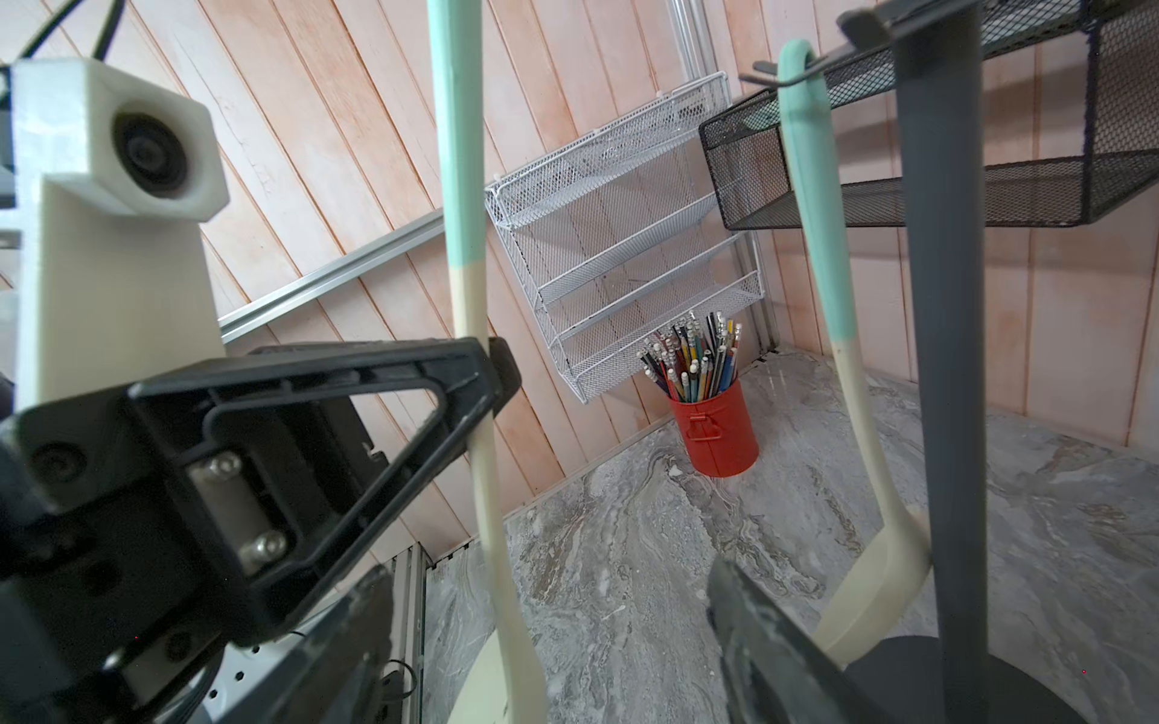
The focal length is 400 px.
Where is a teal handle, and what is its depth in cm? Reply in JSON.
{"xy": [806, 119], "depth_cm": 14.1}
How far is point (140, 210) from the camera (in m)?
0.098
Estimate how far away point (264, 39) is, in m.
0.483
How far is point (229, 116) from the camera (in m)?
0.492
